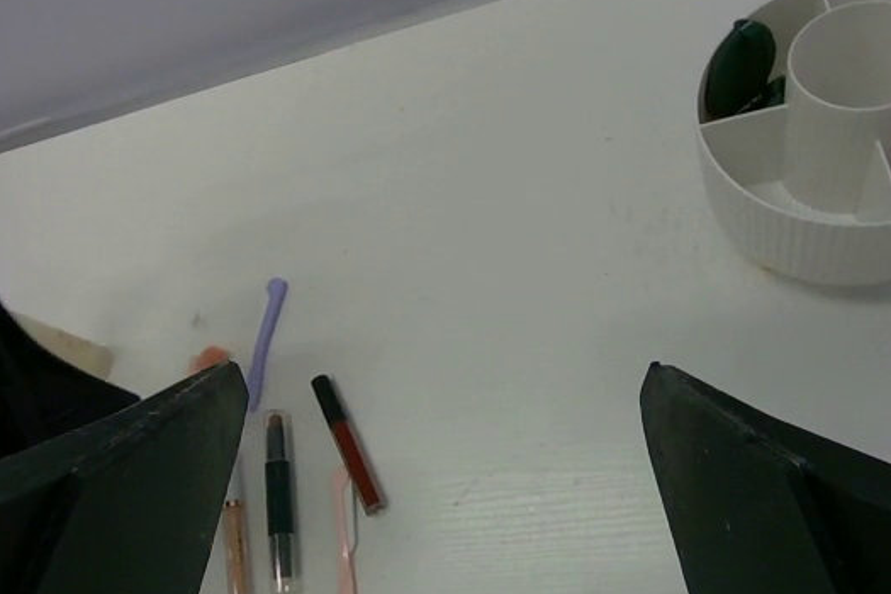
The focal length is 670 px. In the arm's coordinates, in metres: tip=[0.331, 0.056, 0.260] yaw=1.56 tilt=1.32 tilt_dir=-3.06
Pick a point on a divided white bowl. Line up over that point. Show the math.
Divided white bowl: at (818, 245)
Going straight down, the gripper lands at: (622, 512)
Gap right in the picture ≈ 0.116 m
Gap up in the picture ≈ 0.107 m
Picture right, in the arm's axes = (cos(yaw), sin(yaw)) = (cos(1.56), sin(1.56)) = (0.011, 1.000)
Picture up, in the arm's axes = (-sin(yaw), cos(yaw)) = (-1.000, 0.011)
Move = gap right × picture right + gap up × picture up = 0.116 × (0.011, 1.000) + 0.107 × (-1.000, 0.011) = (-0.106, 0.117) m
Target = tip + move = (0.331, 0.056) + (-0.106, 0.117) = (0.225, 0.173) m
Distance to move = √((-0.106)² + 0.117²) = 0.158 m
Lined up before moving (within 0.02 m)? 0.158 ≥ 0.02, so no
